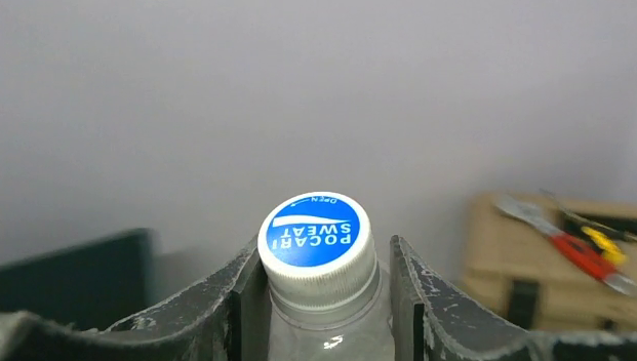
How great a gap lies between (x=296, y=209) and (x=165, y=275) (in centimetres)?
69.4

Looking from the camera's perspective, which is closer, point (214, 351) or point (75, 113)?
point (214, 351)

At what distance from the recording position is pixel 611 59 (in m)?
0.753

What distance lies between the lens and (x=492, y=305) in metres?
0.640

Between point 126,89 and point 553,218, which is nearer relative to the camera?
point 126,89

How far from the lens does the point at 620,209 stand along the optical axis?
700 mm

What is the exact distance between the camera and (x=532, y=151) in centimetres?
81.2

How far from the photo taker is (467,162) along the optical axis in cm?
78.8

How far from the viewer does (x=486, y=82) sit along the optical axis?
2.358ft

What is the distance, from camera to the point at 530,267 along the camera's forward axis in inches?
24.47

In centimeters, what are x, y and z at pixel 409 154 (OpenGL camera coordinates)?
(15.8, 4.5, -75.2)

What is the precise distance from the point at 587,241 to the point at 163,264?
665 millimetres

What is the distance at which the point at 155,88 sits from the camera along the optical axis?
2.012 ft

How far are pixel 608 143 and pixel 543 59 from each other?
0.274 meters

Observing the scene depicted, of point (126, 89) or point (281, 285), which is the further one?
point (126, 89)

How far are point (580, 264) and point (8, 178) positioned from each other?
79.8cm

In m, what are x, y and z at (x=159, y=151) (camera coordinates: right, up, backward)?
(-0.225, 0.041, -0.653)

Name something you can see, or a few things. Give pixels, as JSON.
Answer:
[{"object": "clear plastic bottle", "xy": [316, 236]}]
